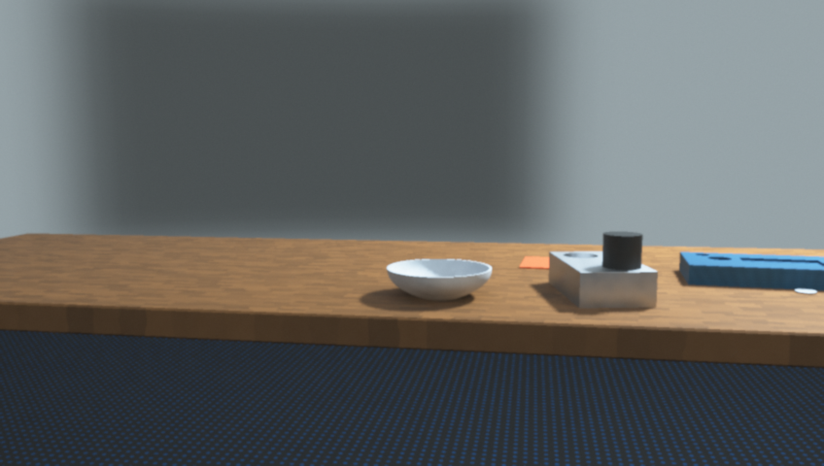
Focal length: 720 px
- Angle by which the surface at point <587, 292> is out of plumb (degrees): 0°
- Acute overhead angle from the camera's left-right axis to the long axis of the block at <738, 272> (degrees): 15°
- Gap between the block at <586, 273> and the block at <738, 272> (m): 0.08 meters
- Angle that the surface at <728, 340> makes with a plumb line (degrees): 0°
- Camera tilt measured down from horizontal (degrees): 7°
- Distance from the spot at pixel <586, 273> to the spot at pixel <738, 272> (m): 0.22 meters
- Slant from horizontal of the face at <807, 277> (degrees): 90°
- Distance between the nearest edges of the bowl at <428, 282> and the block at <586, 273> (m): 0.08 meters
